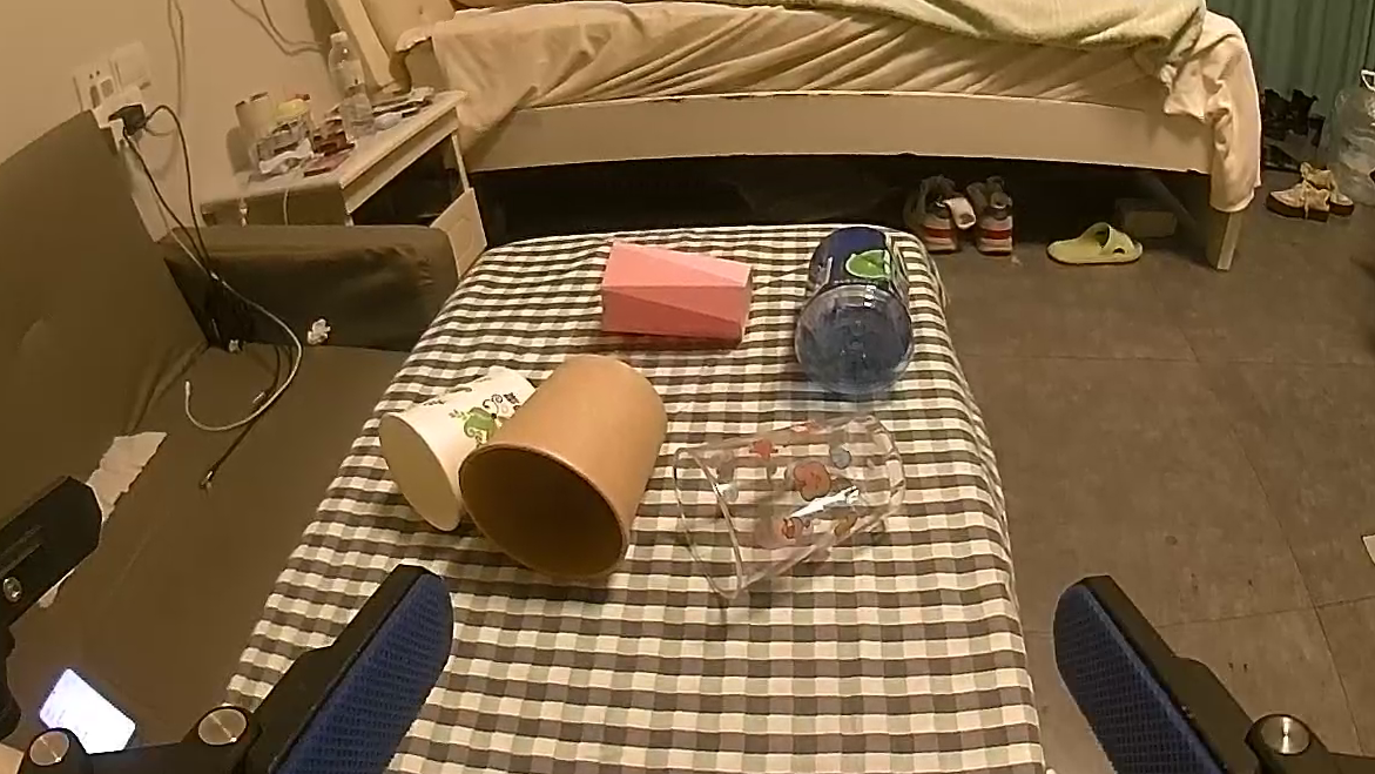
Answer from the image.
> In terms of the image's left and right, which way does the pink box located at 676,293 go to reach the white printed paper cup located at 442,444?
Left
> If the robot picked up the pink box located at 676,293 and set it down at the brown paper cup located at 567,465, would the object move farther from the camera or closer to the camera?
Closer
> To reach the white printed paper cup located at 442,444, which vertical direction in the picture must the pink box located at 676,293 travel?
Down
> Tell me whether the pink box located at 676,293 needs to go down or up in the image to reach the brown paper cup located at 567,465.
Down
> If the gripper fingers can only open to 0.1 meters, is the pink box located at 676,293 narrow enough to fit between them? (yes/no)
Yes
